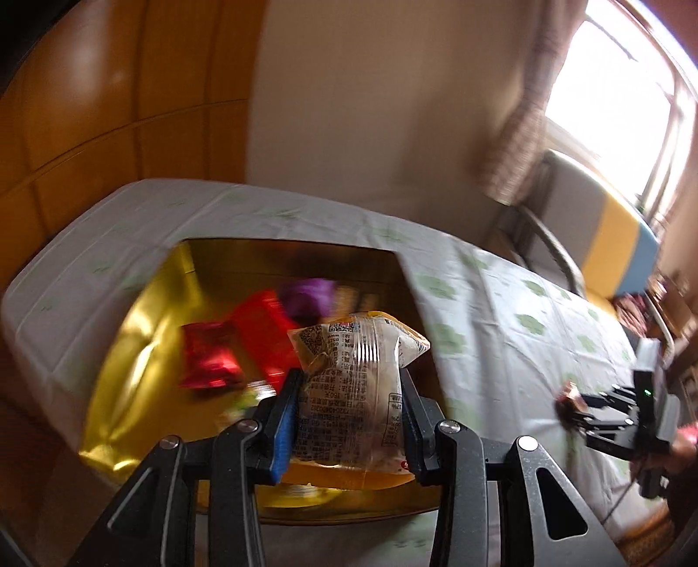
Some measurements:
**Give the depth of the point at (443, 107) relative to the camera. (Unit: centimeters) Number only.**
92.7

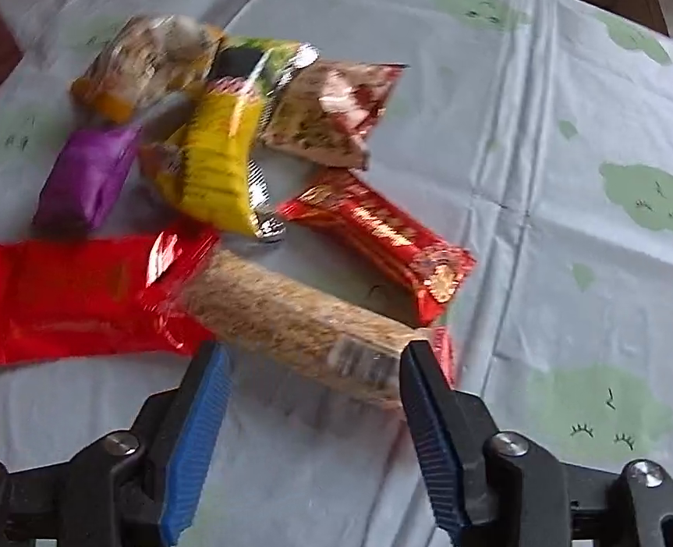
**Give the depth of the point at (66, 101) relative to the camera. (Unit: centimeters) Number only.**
24.8

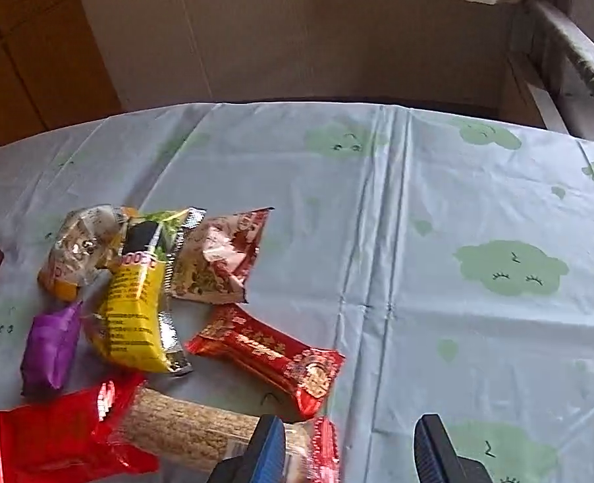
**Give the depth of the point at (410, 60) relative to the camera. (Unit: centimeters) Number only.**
112.4

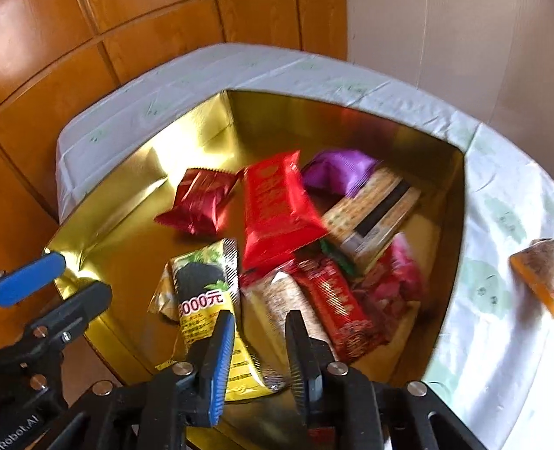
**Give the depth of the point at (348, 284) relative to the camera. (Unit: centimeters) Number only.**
16.6

